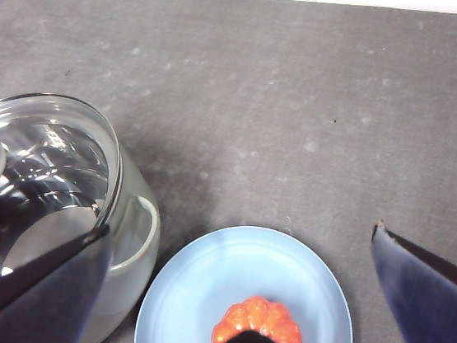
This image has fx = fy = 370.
### Please provide the x, y, z coordinates, in cm, of the orange pumpkin in a frame centered at the closed fingertips of the gripper and aligned with the camera (x forward, y left, z up).
(18.1, -1.1, -10.2)

